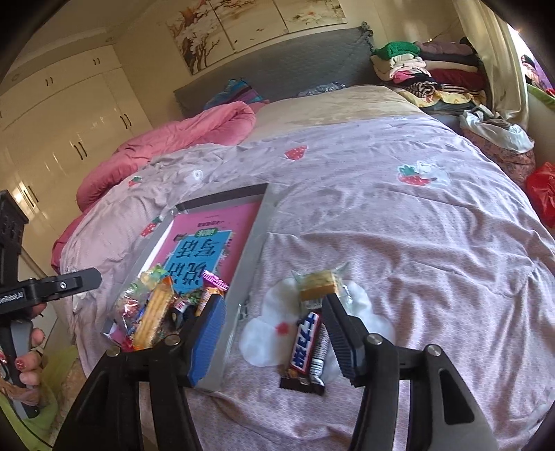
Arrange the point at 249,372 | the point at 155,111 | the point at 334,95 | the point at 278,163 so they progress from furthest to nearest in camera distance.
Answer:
the point at 155,111, the point at 334,95, the point at 278,163, the point at 249,372

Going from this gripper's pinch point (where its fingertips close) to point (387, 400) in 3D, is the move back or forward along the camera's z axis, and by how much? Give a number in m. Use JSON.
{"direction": "back", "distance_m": 0.087}

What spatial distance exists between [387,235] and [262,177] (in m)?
0.283

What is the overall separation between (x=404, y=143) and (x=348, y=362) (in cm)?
46.3

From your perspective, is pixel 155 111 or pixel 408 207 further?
pixel 155 111

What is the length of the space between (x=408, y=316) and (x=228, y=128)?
96.4 cm

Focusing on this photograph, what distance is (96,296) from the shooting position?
1.057ft

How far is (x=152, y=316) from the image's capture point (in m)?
0.193

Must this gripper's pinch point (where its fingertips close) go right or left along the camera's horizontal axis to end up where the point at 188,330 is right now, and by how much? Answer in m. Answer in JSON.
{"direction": "left", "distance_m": 0.039}

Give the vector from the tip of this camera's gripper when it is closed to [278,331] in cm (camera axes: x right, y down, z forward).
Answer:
(0.2, 5.1, 6.7)

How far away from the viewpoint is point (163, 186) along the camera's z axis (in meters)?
0.542

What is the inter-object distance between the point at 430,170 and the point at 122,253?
0.676 m

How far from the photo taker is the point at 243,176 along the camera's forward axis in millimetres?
473

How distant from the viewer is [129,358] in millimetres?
62

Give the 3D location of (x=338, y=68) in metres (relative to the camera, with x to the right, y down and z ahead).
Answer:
(0.559, -1.544, 1.348)

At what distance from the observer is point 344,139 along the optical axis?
17.87 inches

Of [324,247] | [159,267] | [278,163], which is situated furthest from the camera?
[278,163]

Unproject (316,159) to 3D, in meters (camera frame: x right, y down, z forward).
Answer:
(0.086, -0.173, 0.413)

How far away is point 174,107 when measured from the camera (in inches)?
83.03

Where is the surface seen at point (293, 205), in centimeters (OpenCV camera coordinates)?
(2.9, -5.7, 32.8)

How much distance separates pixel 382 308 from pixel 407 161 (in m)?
0.283

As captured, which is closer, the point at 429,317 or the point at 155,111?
the point at 429,317

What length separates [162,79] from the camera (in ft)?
5.996

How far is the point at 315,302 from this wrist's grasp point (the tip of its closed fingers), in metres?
0.067

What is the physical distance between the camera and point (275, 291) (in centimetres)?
22.4

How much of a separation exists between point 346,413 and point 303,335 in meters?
0.080

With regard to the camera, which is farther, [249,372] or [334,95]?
[334,95]
